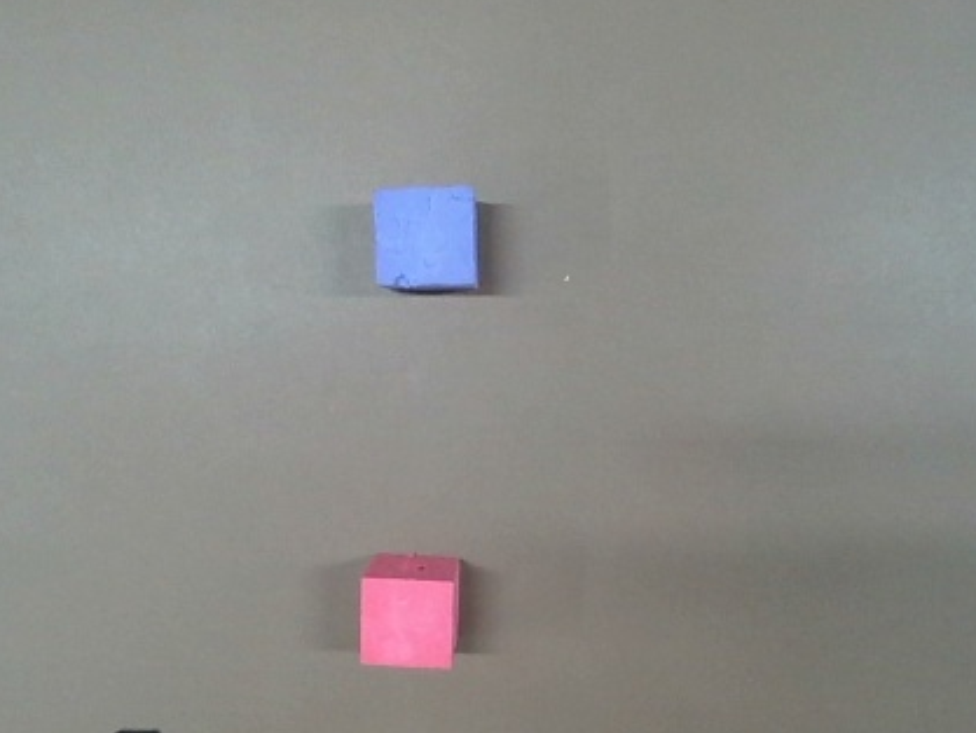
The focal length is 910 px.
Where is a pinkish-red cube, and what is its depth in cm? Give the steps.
Position in the image: (413, 591)
Edge pixels: (410, 556), (410, 666)
Size in pixels = 666 - 556 = 110 px
Physical size ≈ 7.3 cm
Distance from the camera = focal length * physical size / size in pixels = 910 * 7.3 / 110 = 60.4 cm
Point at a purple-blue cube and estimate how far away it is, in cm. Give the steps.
Position in the image: (427, 225)
Edge pixels: (424, 189), (428, 290)
Size in pixels = sqrt((428 - 424)^2 + (290 - 189)^2) = 101 px
Physical size ≈ 6.1 cm
Distance from the camera = focal length * physical size / size in pixels = 910 * 6.1 / 101 = 55.0 cm
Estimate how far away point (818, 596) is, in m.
0.635
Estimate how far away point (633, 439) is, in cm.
62.5
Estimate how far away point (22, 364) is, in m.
0.630
